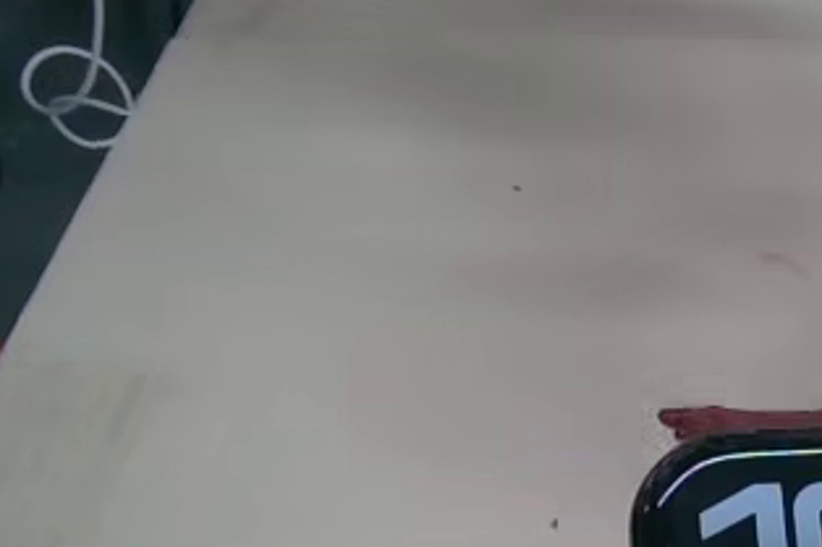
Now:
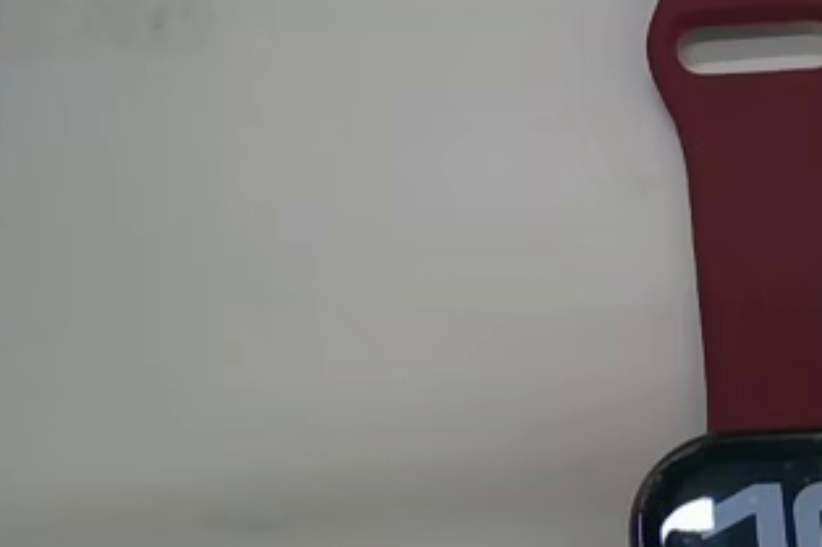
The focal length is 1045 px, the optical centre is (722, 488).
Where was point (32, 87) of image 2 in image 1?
out of view
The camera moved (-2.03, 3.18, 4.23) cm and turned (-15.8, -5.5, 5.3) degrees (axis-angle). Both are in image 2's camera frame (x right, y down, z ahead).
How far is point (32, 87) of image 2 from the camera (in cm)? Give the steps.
Same point in image 1: out of view, so can't triangulate
Depth ≈ 12.9 cm
